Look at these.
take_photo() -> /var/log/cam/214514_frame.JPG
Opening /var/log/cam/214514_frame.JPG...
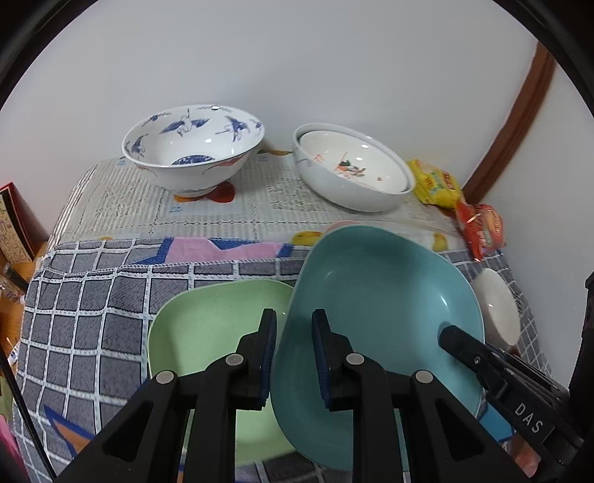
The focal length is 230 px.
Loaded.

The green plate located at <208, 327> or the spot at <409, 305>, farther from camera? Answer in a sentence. The green plate located at <208, 327> sits farther back.
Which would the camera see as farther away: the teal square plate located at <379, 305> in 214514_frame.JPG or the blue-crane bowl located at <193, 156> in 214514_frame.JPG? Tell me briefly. the blue-crane bowl
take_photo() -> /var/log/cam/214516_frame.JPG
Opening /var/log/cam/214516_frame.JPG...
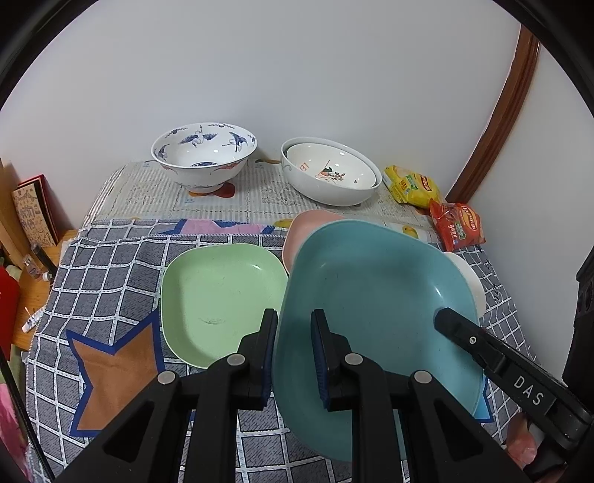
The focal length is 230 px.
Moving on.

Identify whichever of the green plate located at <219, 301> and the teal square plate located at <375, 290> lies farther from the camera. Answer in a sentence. I think the green plate.
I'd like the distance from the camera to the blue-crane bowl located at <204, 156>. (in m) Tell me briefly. 0.392 m or so.
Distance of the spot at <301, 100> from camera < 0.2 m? No.
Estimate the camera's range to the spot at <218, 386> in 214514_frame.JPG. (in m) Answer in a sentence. The spot at <218, 386> in 214514_frame.JPG sits about 0.062 m away.
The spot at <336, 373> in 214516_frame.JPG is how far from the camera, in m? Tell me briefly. 0.073 m from the camera.
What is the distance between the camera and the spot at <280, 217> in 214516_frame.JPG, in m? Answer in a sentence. I'd say 0.360 m.
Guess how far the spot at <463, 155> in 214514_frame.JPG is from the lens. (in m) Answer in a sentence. I'd estimate 0.466 m.
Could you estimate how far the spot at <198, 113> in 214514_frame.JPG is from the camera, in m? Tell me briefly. Approximately 0.275 m.
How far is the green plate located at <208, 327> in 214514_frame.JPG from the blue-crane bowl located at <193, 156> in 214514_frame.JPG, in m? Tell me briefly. Just about 0.252 m.
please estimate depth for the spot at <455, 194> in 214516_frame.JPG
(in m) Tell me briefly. Around 0.621 m.
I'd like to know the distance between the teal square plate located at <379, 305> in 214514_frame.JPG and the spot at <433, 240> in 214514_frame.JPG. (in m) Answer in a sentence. It comes to 0.259 m.
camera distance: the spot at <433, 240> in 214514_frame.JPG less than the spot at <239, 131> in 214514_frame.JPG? No.
